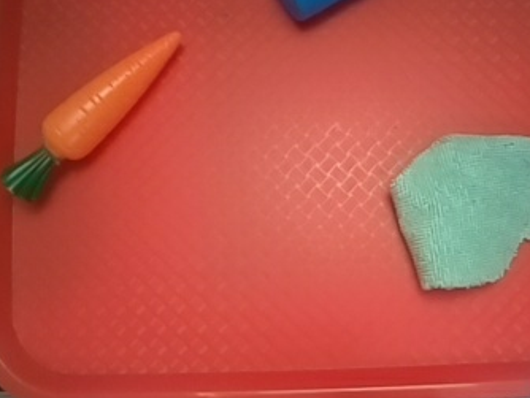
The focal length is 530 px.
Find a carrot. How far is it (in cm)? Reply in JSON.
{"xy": [105, 108], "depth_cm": 27.7}
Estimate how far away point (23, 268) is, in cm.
28.4
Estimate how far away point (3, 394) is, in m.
0.28
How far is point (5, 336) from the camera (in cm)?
27.5
